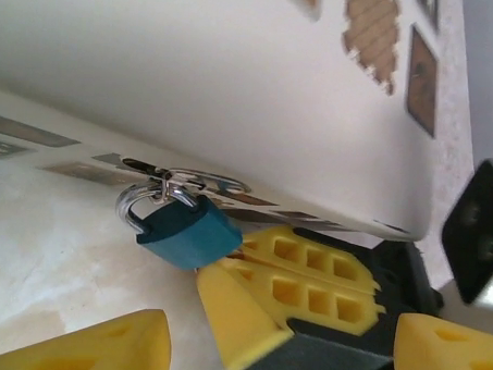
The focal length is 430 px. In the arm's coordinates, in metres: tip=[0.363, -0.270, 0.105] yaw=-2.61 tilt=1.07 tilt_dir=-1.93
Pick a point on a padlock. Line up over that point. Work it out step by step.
Padlock: at (188, 233)
Spot straight below the gripper: (70, 295)
Offset right in the picture: about 0.007 m
Offset up in the picture: about 0.021 m
Picture right, in the arm's axes = (cos(yaw), sin(yaw)) = (cos(-2.61), sin(-2.61)) = (-0.862, -0.507)
Picture up, in the arm's axes = (-sin(yaw), cos(yaw)) = (0.507, -0.862)
Move = offset right * picture right + offset up * picture up = 0.007 * (-0.862, -0.507) + 0.021 * (0.507, -0.862) = (0.005, -0.022) m
New position = tip + move = (0.363, -0.270) + (0.005, -0.022) = (0.368, -0.292) m
Length of the move = sqrt(0.005^2 + (-0.022)^2) = 0.023 m
Lined up before the move (within 0.02 m)? 0.023 >= 0.02, so no
